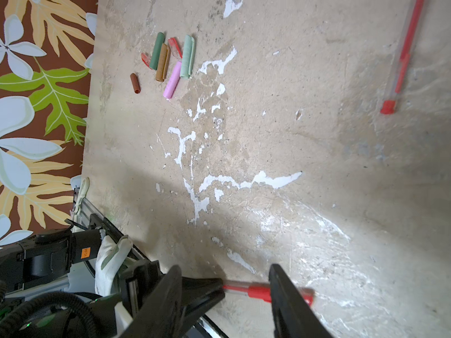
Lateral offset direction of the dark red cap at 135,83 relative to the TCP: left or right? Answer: left
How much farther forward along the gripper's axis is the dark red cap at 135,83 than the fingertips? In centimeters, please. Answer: 35.3cm
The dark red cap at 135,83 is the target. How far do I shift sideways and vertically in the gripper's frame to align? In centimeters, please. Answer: 18.1cm to the left, then 6.0cm up
